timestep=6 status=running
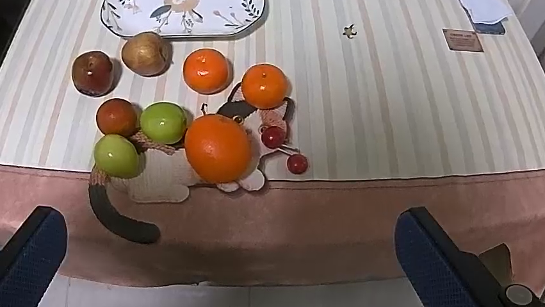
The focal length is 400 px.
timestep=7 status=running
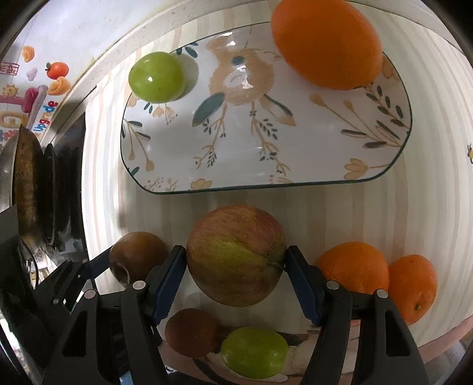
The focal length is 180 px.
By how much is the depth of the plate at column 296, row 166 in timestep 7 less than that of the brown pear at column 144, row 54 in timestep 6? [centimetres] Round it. 42 cm
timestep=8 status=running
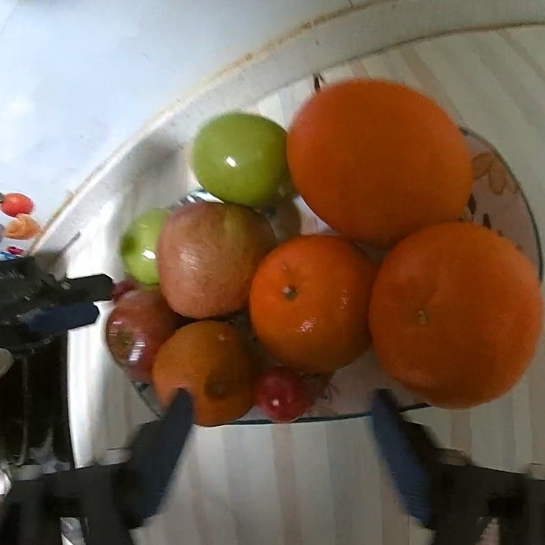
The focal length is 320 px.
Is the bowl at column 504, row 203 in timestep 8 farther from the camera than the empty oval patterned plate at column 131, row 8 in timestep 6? no
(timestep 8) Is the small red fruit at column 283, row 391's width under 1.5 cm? no
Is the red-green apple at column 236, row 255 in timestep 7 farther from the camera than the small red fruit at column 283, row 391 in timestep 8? no
